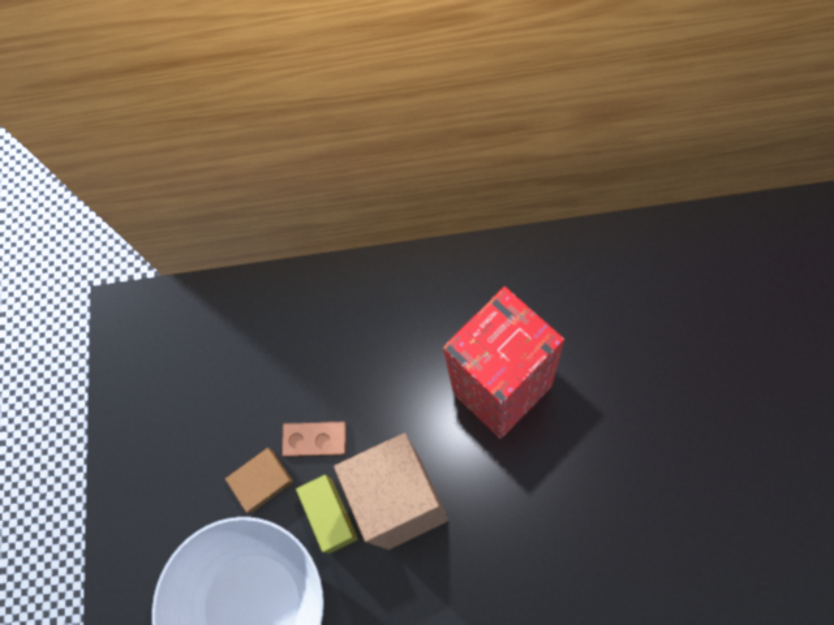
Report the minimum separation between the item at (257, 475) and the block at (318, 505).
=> ~23 millimetres
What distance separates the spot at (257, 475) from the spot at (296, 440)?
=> ~78 millimetres
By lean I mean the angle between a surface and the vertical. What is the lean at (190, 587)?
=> ~41 deg
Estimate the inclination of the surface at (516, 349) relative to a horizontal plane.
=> ~0 deg
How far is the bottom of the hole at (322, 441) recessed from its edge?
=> ~7 millimetres
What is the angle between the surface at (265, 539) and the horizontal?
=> ~51 deg
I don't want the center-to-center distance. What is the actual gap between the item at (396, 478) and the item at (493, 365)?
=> ~104 millimetres
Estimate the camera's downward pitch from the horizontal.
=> ~71 deg
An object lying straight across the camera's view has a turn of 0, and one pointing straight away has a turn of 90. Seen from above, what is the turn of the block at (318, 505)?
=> ~64 deg
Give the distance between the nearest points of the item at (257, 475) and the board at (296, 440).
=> ~9 millimetres
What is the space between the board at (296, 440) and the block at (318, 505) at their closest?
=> ~36 millimetres
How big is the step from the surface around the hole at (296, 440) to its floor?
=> ~6 millimetres
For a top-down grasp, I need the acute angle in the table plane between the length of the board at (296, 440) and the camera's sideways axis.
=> ~1 deg
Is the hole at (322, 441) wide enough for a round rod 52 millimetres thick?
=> no
